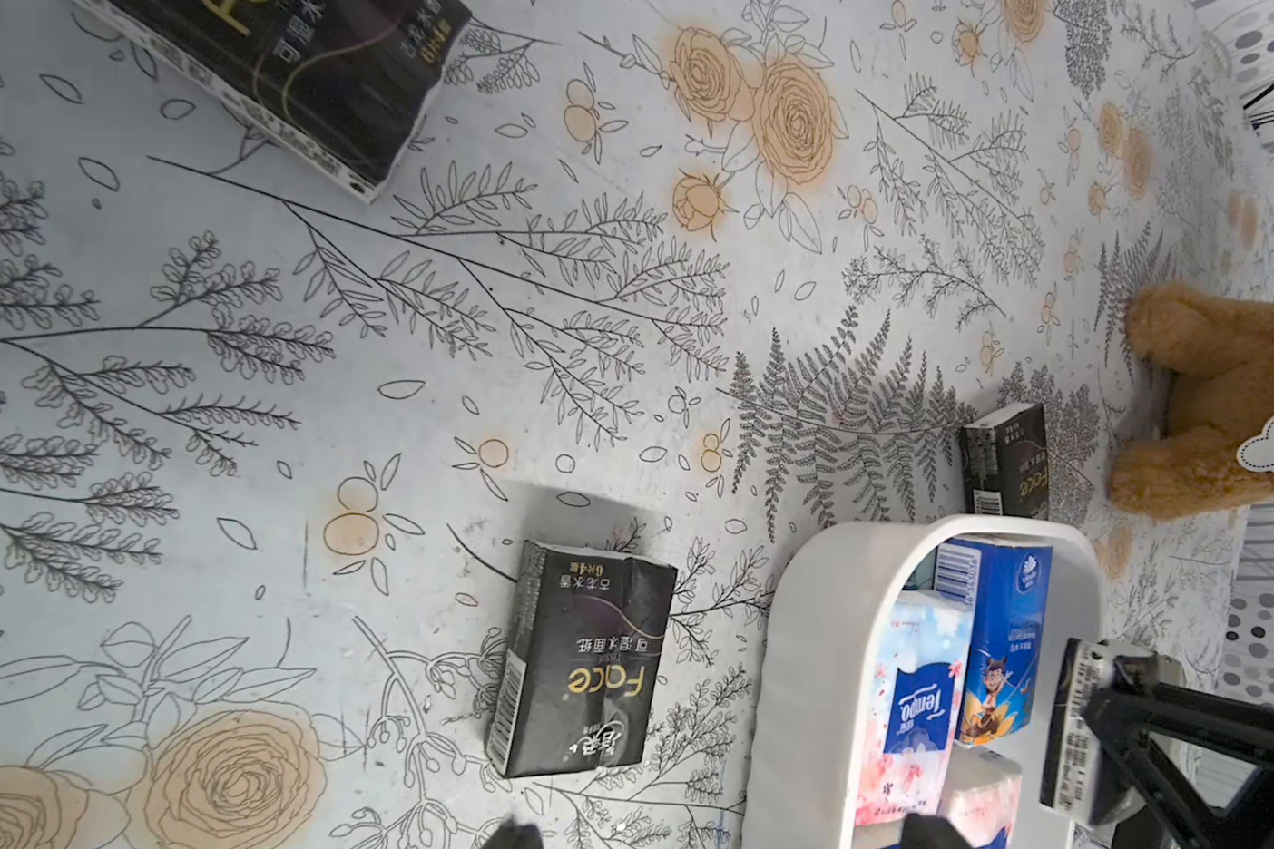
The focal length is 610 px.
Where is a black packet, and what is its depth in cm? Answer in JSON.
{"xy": [589, 599], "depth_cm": 18.1}
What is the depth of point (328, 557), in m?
0.163
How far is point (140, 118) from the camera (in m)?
0.133
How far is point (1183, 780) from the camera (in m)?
0.237
